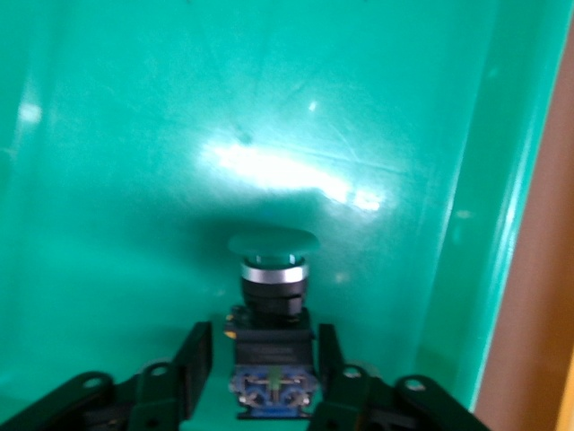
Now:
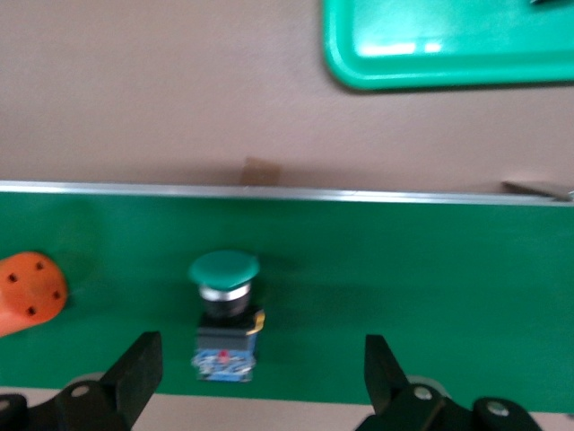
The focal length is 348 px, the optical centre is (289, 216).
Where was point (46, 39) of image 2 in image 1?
out of view
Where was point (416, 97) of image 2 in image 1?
out of view
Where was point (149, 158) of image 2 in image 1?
out of view
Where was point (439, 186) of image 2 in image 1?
out of view
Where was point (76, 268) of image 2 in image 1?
out of view
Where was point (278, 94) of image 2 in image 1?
out of view
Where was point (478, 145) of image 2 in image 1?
out of view
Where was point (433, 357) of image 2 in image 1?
out of view
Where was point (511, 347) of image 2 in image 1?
out of view
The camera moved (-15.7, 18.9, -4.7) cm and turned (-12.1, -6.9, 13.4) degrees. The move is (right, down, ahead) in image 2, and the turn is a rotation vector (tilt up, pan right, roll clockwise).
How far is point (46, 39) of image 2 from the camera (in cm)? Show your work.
In image 1: out of view, so can't triangulate
Estimated depth ≈ 25.6 cm
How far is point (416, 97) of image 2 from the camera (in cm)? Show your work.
In image 1: out of view, so can't triangulate
Estimated depth ≈ 25.5 cm
